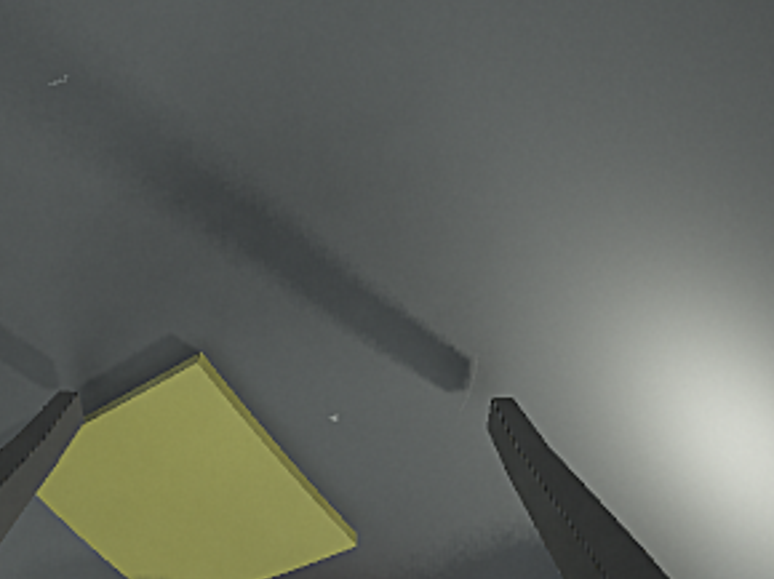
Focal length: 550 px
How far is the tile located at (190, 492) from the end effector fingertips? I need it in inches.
1.5 inches
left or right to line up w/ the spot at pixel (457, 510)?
Right
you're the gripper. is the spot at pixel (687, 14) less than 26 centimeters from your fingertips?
Yes
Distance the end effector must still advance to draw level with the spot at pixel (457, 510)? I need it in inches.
0.4 inches
